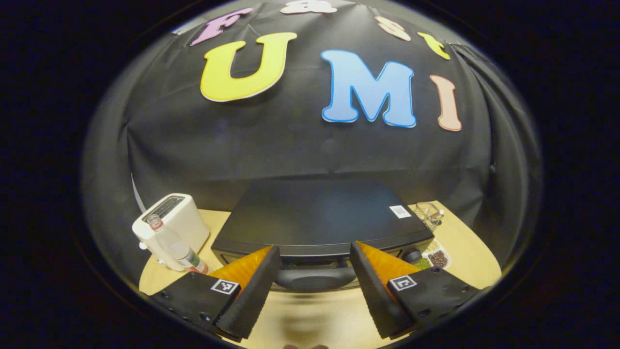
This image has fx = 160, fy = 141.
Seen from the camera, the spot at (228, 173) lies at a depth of 47.4 cm.
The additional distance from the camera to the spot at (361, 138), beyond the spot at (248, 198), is 15.4 cm.
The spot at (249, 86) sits 37.0 cm from the camera.
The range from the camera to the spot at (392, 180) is 51.5 cm.
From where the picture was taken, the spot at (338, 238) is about 19.3 cm away.
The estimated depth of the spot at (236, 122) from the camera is 41.1 cm.
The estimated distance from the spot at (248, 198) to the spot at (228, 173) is 23.8 cm.
